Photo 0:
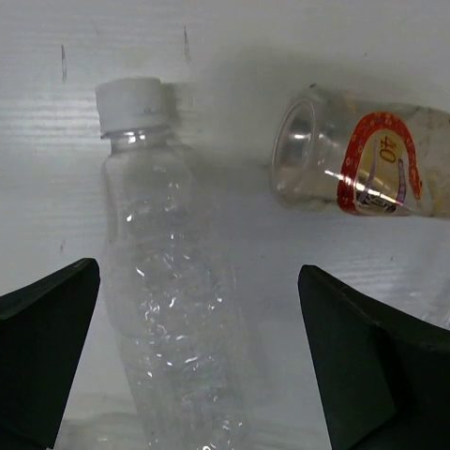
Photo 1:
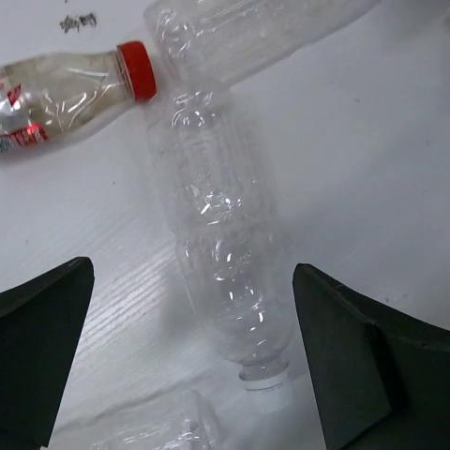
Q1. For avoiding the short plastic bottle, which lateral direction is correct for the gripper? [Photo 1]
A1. right

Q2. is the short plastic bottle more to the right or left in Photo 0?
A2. right

